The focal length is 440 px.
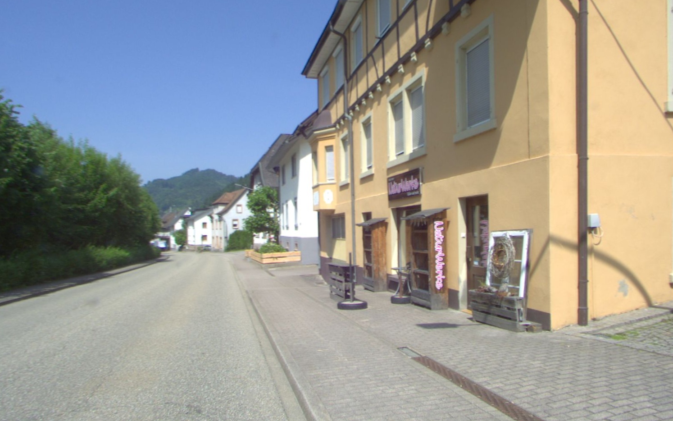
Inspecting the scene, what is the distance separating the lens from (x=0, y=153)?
17.6 meters

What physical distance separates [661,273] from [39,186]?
2380cm

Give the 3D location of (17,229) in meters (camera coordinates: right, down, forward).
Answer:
(-16.23, 0.91, 21.67)

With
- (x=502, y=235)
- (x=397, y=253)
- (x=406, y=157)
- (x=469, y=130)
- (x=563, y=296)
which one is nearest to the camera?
(x=563, y=296)

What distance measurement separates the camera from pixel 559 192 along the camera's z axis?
6215 millimetres

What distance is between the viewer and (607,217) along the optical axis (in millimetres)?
6416

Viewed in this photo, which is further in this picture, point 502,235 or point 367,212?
point 367,212

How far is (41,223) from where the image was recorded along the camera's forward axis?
77.6ft

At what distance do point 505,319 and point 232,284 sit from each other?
13.5 m

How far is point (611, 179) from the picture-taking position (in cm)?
643

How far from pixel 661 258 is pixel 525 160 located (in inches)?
93.2

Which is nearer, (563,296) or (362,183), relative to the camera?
(563,296)

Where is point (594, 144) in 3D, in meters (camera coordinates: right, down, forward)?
(3.62, -0.88, 6.47)

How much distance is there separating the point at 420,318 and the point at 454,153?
3136 millimetres

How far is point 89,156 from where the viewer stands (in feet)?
113

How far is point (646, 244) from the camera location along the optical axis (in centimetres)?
656

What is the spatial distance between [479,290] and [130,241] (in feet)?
175

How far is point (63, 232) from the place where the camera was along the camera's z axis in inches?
1072

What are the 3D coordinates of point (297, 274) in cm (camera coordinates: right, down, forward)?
(-199, 311, 2210)

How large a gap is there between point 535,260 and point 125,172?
1533 inches

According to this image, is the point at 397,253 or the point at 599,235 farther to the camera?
the point at 397,253

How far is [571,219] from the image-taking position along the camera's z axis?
6.24 m

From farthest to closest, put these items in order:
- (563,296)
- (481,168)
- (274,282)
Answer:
(274,282) > (481,168) > (563,296)
